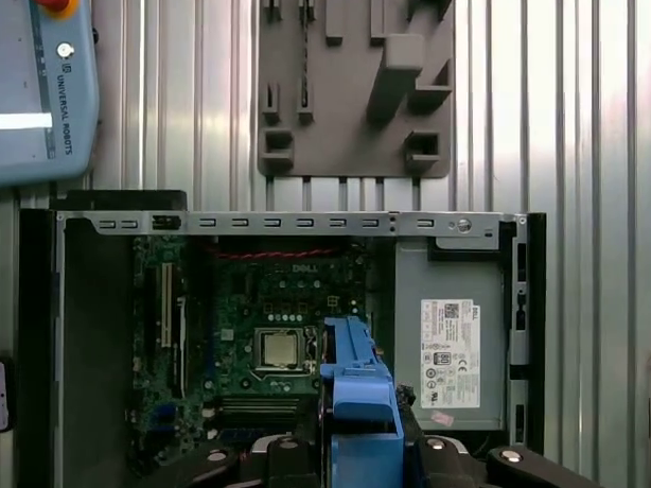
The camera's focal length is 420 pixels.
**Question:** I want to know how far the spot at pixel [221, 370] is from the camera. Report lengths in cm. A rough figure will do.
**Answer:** Close to 44 centimeters.

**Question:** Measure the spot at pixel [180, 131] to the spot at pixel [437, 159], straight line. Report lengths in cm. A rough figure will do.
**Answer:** ~27 centimeters

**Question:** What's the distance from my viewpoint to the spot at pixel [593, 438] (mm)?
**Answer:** It's about 453 millimeters away.

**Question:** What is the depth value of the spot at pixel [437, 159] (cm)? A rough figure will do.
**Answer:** It's 41 centimeters away.

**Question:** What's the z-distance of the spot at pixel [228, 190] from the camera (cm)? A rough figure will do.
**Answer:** Approximately 45 centimeters.

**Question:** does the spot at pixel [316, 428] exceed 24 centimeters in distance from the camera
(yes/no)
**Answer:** no

